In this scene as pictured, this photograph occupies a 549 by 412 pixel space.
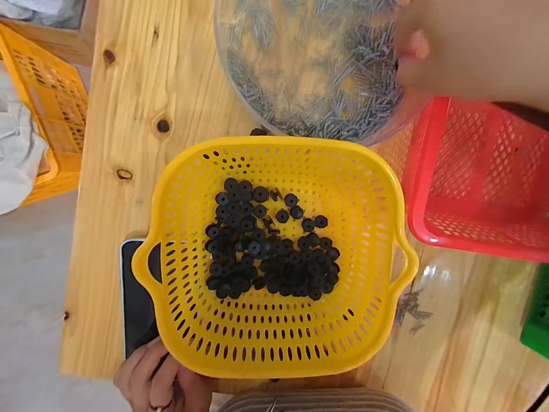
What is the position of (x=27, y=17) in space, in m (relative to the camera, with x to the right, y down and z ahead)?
(-0.641, -0.489, 0.659)

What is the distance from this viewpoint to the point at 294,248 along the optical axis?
27.7 cm

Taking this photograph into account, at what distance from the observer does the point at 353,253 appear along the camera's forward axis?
25.9 centimetres

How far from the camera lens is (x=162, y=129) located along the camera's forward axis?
0.852ft

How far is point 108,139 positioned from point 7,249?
48.74 inches

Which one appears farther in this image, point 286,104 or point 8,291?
point 8,291

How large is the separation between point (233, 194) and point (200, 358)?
0.15m

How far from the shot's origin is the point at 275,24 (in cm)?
24.7

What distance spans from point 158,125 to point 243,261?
165 mm

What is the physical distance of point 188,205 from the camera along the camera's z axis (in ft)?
0.76

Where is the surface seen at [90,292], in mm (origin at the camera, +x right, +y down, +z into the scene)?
(-202, 95, 279)

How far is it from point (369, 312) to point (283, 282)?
0.294 feet

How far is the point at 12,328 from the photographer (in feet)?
3.51

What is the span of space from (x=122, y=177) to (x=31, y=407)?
1.64 m

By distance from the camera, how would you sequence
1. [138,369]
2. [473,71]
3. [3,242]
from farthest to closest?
[3,242]
[138,369]
[473,71]

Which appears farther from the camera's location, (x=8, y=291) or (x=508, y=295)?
(x=8, y=291)

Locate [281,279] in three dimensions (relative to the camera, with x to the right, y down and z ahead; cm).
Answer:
(0.7, 7.9, 27.4)

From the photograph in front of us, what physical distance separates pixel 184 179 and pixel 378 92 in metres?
0.21

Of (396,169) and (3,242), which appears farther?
(3,242)

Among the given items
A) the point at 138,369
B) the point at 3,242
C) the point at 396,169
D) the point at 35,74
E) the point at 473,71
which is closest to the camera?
the point at 473,71

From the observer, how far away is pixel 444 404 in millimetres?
321

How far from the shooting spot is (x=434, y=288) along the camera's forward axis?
300mm

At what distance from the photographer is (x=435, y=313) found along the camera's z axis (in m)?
0.30
